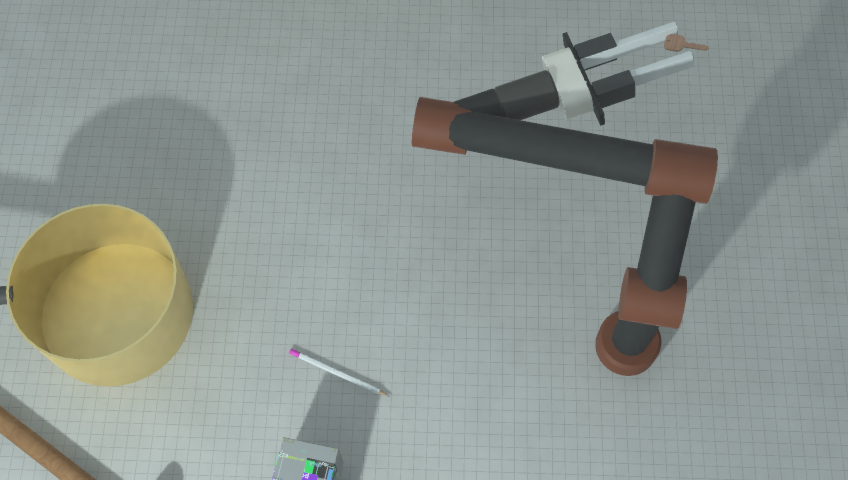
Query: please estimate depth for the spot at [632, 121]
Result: 1.51 m
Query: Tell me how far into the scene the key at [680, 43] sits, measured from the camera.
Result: 1.29 m
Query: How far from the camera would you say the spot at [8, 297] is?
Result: 1.29 m
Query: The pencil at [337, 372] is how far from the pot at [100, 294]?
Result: 0.32 m
